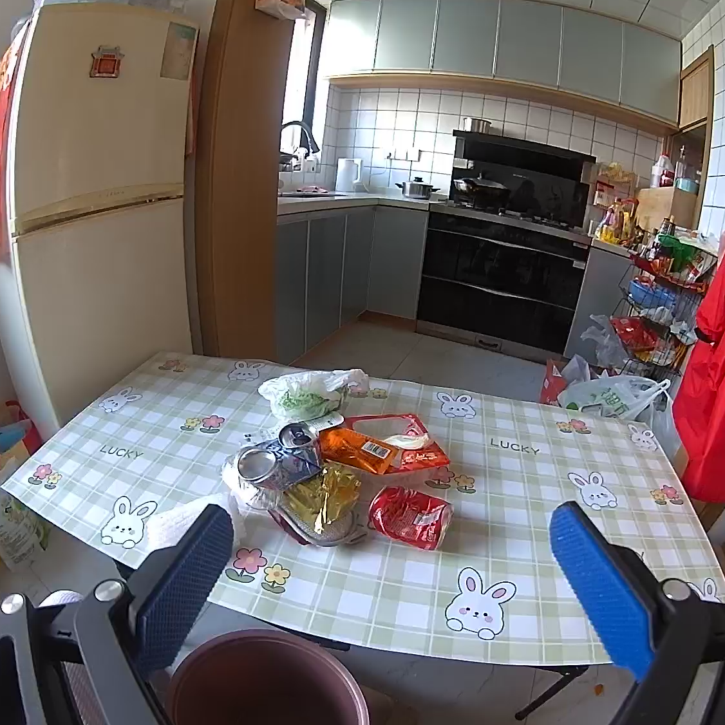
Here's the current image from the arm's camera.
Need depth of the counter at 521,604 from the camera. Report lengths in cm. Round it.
42 centimetres
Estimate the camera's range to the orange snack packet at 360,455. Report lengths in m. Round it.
0.55 metres
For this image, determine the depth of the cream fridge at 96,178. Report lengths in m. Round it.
0.56 metres
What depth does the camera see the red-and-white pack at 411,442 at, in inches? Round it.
23 inches
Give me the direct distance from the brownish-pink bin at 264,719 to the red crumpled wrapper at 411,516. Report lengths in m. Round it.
0.46 metres
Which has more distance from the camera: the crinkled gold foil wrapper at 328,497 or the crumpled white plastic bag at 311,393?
the crumpled white plastic bag
